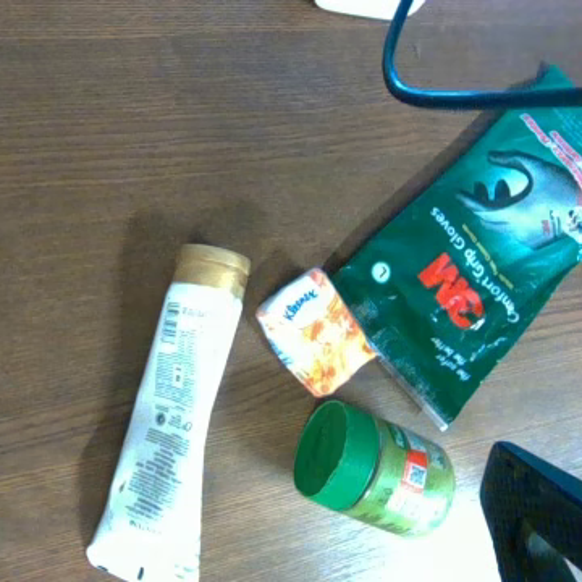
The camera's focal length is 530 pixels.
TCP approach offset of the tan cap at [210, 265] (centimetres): 22.6
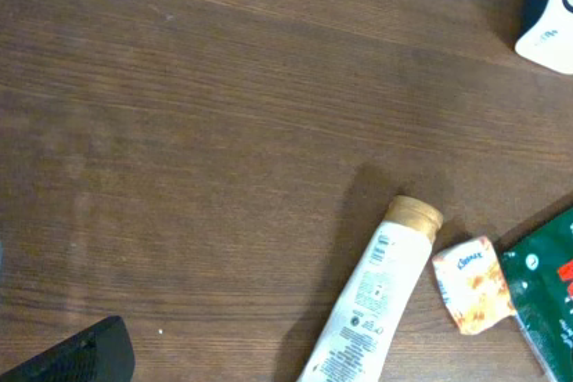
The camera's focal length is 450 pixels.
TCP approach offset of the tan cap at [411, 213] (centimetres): 25.1
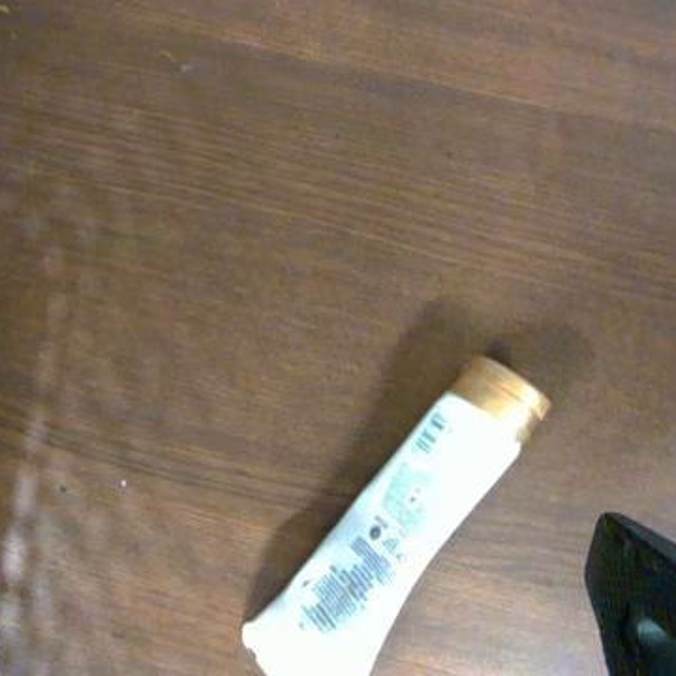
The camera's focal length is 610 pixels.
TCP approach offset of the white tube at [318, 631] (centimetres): 14.4
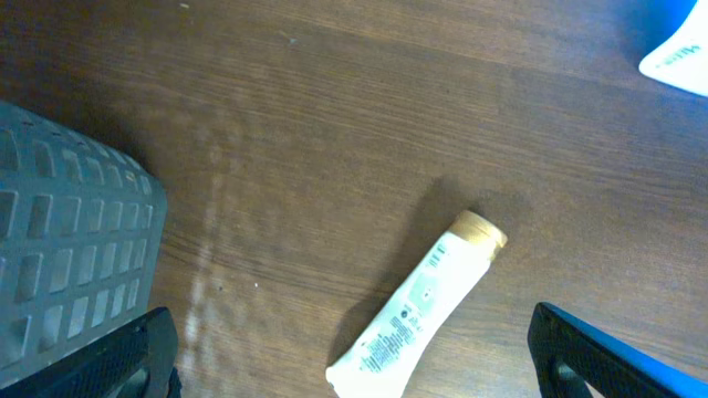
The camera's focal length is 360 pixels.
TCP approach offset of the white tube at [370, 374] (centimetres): 14.4
